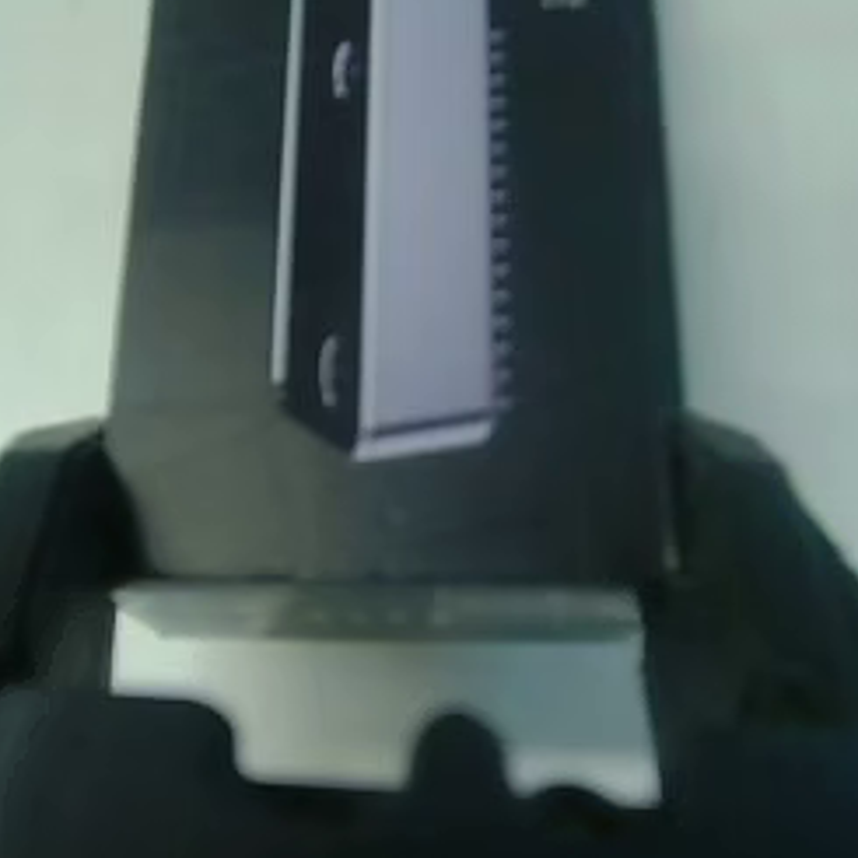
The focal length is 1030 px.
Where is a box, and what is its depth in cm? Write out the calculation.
Pixel: (400, 386)
Edges: (138, 171), (660, 171)
Span in pixels = 660 - 138 = 522 px
Real span ≈ 5.7 cm
Depth = focal length · real span / span in pixels = 1030 · 5.7 / 522 = 11.2 cm
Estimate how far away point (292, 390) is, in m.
0.105
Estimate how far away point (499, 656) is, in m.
0.140
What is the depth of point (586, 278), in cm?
10.6
